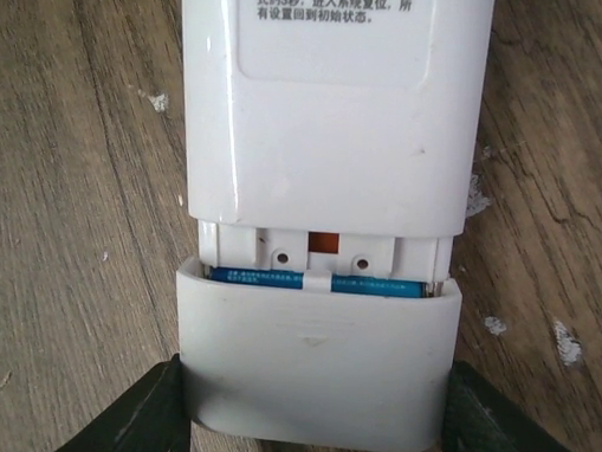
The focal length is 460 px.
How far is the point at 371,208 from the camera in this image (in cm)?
8.1

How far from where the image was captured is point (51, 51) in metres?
0.130

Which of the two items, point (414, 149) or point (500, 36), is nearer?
point (414, 149)

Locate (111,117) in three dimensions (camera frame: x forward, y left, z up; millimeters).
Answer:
(125, 50, 29)

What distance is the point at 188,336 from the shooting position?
0.299 ft

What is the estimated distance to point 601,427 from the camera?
0.326 feet

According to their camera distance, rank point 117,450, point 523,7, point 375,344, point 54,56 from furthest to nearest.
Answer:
1. point 54,56
2. point 523,7
3. point 375,344
4. point 117,450

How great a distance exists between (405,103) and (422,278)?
3.2cm

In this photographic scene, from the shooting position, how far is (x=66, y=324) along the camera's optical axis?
123 millimetres

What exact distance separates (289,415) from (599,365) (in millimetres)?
71

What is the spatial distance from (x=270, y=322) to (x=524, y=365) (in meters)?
0.061

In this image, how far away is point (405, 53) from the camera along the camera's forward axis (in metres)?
0.076

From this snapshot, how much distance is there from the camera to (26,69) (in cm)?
13.0

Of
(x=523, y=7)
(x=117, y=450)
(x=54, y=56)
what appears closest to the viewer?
(x=117, y=450)

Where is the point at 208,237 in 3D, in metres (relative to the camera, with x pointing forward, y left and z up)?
(0.089, 0.017, -0.002)

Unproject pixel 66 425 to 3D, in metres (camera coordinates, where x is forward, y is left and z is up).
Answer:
(0.121, 0.060, -0.051)

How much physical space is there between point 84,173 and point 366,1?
0.088 meters

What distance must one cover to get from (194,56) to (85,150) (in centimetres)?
5.8

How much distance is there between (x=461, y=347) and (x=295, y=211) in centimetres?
5.5

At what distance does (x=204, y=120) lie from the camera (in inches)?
3.31

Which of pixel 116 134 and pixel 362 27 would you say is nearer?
pixel 362 27

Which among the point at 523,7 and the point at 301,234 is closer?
the point at 301,234

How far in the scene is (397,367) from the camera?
3.38 inches
